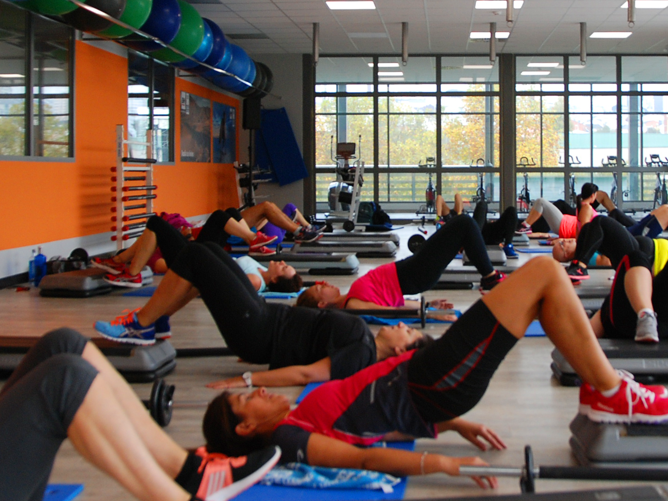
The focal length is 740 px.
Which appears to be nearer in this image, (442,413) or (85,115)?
(442,413)

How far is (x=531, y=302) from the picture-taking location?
6.57 ft

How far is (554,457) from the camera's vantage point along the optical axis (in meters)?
2.32

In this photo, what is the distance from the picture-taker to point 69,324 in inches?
178

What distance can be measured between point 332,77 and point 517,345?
1011 cm

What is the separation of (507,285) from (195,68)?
7.21 m

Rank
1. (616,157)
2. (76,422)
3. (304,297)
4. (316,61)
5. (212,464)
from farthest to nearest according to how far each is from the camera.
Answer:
(616,157) > (316,61) > (304,297) > (212,464) > (76,422)

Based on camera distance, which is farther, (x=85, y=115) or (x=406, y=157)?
(x=406, y=157)

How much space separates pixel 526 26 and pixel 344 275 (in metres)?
5.80

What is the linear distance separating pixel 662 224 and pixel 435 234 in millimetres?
2988

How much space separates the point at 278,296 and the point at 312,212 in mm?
7782

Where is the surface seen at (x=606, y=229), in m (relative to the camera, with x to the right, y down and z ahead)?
(1.65, -0.12, 4.45)

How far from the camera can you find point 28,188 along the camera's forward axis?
6.24 metres

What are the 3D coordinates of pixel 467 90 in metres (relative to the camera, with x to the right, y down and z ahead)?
(2.35, -2.82, 13.00)

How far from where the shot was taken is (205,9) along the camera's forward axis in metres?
9.23

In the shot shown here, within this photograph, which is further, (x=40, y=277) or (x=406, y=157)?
(x=406, y=157)

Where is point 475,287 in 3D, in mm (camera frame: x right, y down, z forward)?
(1135, 295, 5916)

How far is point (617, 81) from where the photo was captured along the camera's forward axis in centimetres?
1279

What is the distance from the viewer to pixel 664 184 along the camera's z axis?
12.9 meters

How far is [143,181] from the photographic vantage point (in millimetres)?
8645

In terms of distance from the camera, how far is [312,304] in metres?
3.60

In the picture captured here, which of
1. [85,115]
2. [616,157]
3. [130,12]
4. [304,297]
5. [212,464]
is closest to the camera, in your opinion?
[212,464]

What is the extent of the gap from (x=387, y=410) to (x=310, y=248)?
18.5 ft
